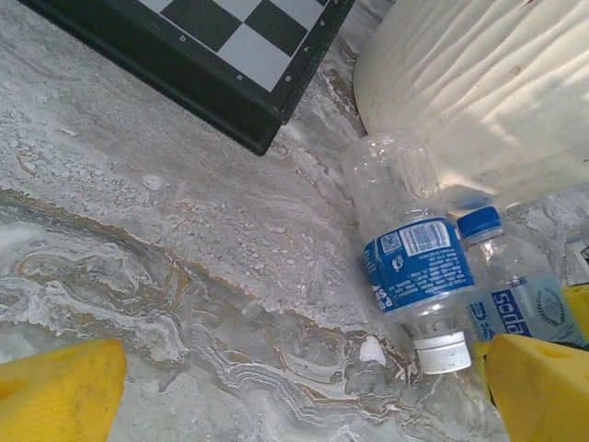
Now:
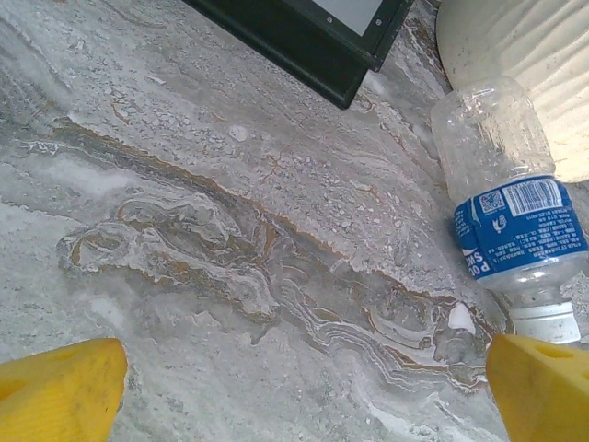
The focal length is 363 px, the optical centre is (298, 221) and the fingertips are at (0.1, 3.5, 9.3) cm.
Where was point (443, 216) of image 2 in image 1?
[356, 254]
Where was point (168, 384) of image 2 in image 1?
out of view
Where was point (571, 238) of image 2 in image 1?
[457, 274]
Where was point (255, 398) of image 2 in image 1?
out of view
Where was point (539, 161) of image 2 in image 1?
[431, 205]
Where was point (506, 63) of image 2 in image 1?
[408, 115]
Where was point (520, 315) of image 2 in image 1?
[421, 346]
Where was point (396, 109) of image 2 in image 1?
[312, 153]
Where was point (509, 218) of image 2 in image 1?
[405, 258]
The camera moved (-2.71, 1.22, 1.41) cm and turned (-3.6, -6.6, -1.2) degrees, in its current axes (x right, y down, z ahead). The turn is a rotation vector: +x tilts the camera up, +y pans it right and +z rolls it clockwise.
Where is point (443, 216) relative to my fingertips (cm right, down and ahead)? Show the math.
Match in image 1: (356, 254)
Lens distortion: small
Corrected for the turn = (356, 254) rotated by (3.6, 6.6, 1.2) degrees = (399, 233)
Parallax in x = 399 − 443 = -44 px
Pixels from centre = 399 − 298 = 101 px
Depth = (focal length × move right − pixels from centre × move ahead) ÷ parallax = (363 × (-2.71) − 101 × 1.41) ÷ (-44) = (-983.73 − 142.41) ÷ (-44) = -1126.14 ÷ (-44) = 25.6 cm
Right of the camera = (x − centre x) × depth ÷ focal length = (443 − 298) × 25.6 ÷ 363 = 10.2 cm
Down from the camera = (y − centre y) × depth ÷ focal length = (216 − 221) × 25.6 ÷ 363 = -0.4 cm
From the fingertips = (right, down, depth) − fingertips = (10.2, -0.4, 25.6) − (0.1, 3.5, 9.3) = (10.1, -3.9, 16.3) cm
Would the fingertips close on that exact spot? no
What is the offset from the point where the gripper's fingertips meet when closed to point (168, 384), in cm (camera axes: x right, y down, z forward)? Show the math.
Match in image 1: out of view, so can't triangulate
Depth ≈ 15.8 cm
Right of the camera = (x − centre x) × depth ÷ focal length = (168 − 298) × 15.8 ÷ 363 = -5.7 cm
Down from the camera = (y − centre y) × depth ÷ focal length = (384 − 221) × 15.8 ÷ 363 = 7.1 cm
From the fingertips = (right, down, depth) − fingertips = (-5.7, 7.1, 15.8) − (0.1, 3.5, 9.3) = (-5.8, 3.6, 6.5) cm
Would the fingertips close on that exact spot? no
